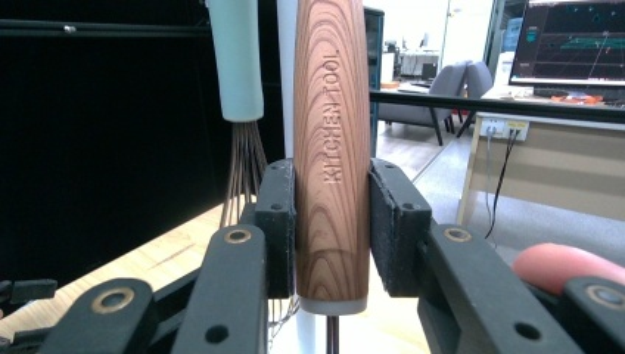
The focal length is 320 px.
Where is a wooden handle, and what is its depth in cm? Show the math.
Pixel: (330, 158)
Opposite edges: (294, 157), (369, 157)
Span in the image = 369 - 294 = 75 px
Real span: about 2.2 cm
Distance = focal length * real span / span in the image = 320 * 2.2 / 75 = 9.4 cm
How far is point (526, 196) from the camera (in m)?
1.37
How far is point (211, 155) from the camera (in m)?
1.40
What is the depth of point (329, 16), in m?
0.09
